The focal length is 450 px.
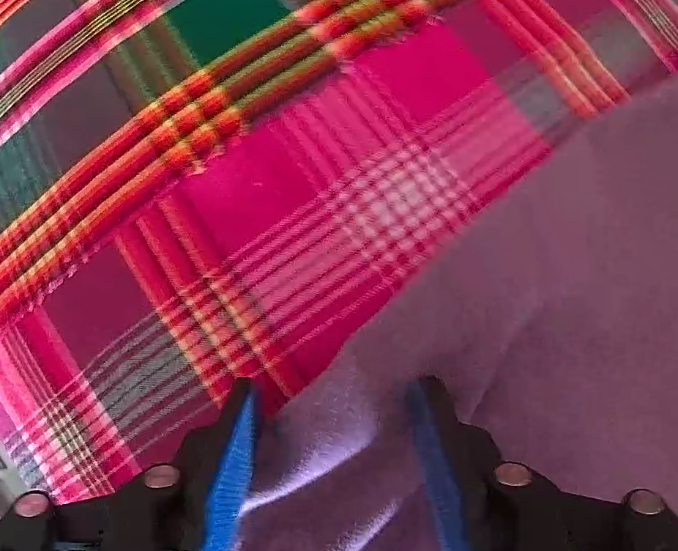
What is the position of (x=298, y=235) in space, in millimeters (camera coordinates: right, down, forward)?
(-12, -12, 138)

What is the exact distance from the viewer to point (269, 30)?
148 mm

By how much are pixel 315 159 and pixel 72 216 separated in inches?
3.51

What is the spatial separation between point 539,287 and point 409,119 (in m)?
0.07

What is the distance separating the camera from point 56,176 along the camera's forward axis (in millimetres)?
144

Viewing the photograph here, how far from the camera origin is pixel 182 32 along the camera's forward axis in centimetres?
15.0

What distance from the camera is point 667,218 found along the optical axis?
12.7 cm

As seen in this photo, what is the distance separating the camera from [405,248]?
0.448 feet

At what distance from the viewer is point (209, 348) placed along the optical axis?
13.5cm

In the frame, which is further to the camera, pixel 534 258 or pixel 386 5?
pixel 386 5

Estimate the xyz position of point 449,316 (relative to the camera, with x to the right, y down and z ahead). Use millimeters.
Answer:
(31, 11, 124)

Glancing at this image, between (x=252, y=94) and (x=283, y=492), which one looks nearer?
(x=283, y=492)

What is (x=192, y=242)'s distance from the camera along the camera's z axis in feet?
0.46

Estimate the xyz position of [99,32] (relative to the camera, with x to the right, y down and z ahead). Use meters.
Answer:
(-0.102, -0.102, 0.152)

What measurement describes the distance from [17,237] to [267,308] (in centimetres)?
10.4

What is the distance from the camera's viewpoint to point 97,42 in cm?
15.1

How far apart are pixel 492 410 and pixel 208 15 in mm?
173

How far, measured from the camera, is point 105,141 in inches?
5.69

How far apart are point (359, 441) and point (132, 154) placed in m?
0.12

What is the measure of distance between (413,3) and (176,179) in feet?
0.36
